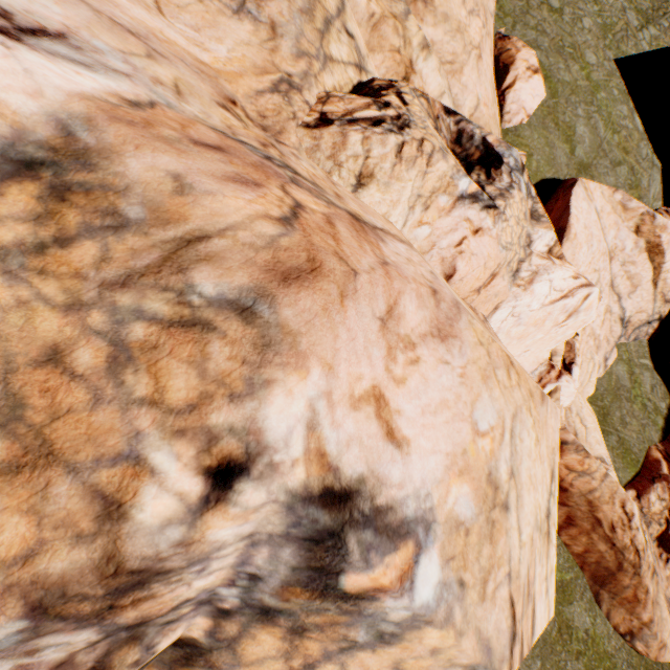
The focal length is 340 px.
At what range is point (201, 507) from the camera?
6.05ft

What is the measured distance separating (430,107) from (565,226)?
694 centimetres

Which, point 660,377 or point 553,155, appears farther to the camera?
point 660,377

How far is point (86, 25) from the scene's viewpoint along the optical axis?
139 inches

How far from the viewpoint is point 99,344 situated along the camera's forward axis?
6.26ft

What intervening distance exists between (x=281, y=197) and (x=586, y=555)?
44.4ft

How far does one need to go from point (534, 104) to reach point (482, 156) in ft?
30.2

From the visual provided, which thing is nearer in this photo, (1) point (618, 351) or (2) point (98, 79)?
(2) point (98, 79)

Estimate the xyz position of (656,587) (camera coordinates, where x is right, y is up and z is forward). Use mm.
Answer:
(9745, -7653, 10141)

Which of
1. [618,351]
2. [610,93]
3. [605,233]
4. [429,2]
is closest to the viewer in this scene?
[429,2]

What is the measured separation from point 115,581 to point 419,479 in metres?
2.07

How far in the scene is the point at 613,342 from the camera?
14.2 meters

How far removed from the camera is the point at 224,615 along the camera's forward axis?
2504mm

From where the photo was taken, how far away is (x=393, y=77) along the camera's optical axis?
905cm

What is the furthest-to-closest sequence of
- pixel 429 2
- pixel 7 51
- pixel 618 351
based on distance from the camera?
pixel 618 351, pixel 429 2, pixel 7 51

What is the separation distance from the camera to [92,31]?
3.53m

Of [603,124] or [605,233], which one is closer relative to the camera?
[605,233]

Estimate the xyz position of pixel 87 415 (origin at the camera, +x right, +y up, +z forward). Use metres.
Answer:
(-1.32, -0.43, 1.79)

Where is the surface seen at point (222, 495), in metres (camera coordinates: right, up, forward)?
(-0.63, -0.90, 1.87)

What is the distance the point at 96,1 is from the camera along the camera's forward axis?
4.02 metres

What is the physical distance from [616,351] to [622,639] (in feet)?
32.8

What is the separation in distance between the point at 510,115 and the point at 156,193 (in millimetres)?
14854

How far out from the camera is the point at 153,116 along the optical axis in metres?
3.03
